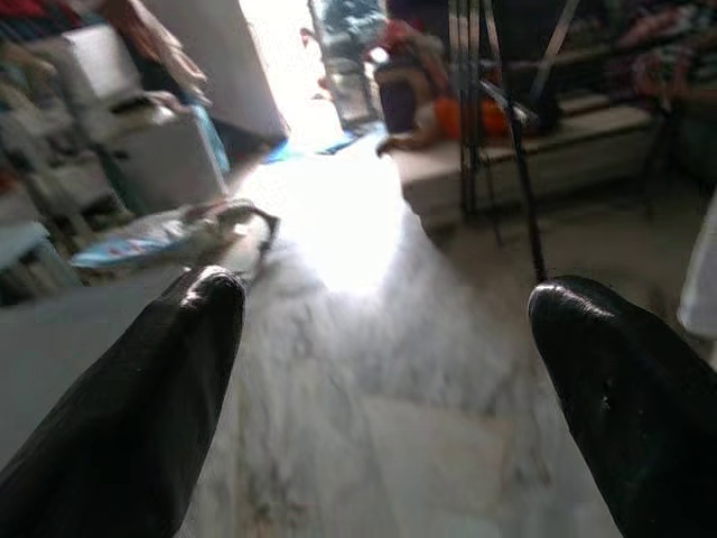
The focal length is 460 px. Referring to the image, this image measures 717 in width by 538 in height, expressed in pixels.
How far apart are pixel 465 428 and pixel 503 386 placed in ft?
0.438

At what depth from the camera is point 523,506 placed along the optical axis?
2.603 feet

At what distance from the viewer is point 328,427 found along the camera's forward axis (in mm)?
1008

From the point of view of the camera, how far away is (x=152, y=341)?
0.224ft

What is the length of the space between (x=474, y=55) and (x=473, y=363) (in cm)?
70.4

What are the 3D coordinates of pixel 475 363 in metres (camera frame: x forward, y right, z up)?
(1.055, 0.265, -0.224)

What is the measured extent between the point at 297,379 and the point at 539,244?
67.6cm

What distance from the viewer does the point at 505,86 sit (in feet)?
2.580

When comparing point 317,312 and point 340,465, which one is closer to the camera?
point 340,465

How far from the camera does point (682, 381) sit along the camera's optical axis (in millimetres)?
61

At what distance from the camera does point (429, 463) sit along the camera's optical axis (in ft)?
2.901

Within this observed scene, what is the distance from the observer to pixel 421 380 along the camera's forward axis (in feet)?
3.458

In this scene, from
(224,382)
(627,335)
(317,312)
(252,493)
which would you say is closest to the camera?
(627,335)

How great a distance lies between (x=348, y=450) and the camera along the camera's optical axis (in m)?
0.951

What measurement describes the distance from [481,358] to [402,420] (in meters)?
0.242

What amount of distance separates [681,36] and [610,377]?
1432 millimetres

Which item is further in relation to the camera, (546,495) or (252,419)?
(252,419)

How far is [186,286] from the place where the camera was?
3.32 inches

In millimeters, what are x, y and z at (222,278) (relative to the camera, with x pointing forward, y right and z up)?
(92, -28, -2)

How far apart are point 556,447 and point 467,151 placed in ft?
2.605

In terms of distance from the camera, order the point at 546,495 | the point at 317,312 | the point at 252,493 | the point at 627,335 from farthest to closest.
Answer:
the point at 317,312
the point at 252,493
the point at 546,495
the point at 627,335

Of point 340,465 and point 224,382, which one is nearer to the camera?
point 224,382

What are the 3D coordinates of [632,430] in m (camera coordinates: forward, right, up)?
(0.068, 0.041, -0.025)
